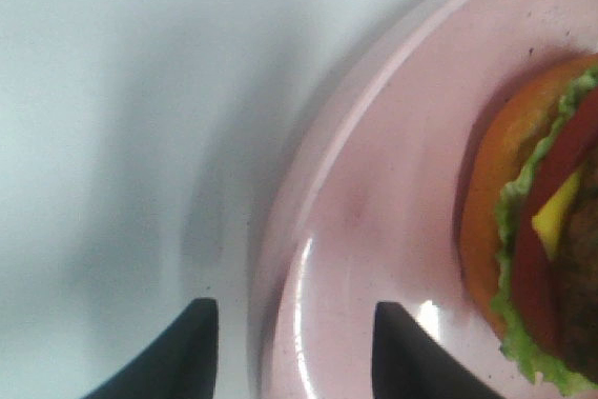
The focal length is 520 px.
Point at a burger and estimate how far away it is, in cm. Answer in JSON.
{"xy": [550, 218], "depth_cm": 14.1}
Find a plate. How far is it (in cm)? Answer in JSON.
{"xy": [363, 221], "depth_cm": 15.4}
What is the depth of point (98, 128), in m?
0.121
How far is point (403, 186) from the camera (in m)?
0.158
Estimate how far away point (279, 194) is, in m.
0.146
